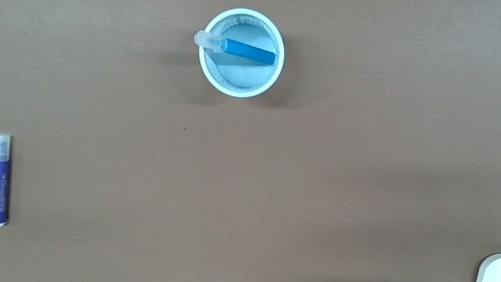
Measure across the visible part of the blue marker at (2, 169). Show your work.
True span ≈ 13.0 cm
Edge pixels: (0, 226), (4, 134)
Span in the image = √((4 − 0)² + (226 − 134)²) = 92 px
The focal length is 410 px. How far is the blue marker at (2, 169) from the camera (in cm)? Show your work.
Depth = focal length × true span / span in the image = 410 × 13.0 / 92 = 57.9 cm
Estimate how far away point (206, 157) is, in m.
0.555
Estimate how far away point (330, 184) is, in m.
0.571
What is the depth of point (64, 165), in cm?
55.2
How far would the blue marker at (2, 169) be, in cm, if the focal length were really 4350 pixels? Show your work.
Depth = focal length × true span / span in the image = 4350 × 13.0 / 92 = 614.7 cm
